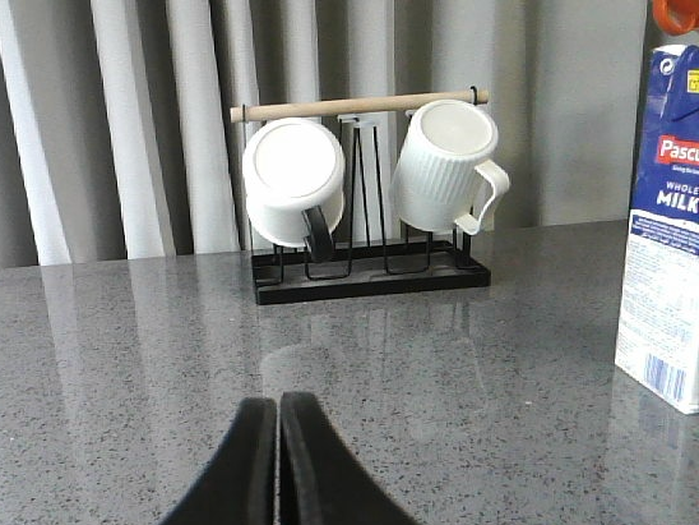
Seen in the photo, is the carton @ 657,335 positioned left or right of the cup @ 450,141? right
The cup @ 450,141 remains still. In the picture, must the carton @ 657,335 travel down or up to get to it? up
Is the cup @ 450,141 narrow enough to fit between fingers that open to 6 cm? no
